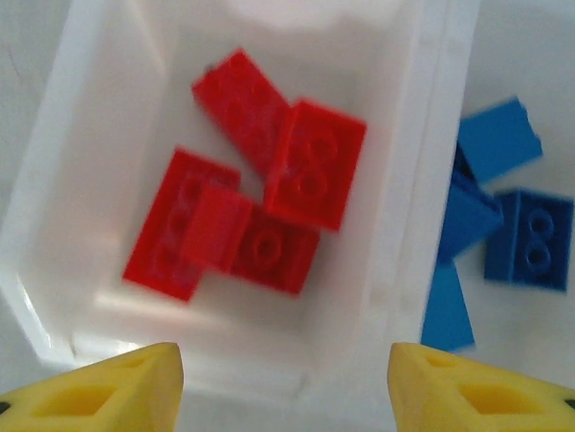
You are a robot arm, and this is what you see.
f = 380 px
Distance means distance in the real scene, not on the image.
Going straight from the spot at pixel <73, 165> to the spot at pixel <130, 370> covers 7.8 cm.
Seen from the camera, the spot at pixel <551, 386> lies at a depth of 6.8 cm.
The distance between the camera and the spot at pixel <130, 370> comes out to 7.4 cm.
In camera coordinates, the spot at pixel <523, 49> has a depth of 15.8 cm.
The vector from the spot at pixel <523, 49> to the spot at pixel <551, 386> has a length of 14.4 cm.
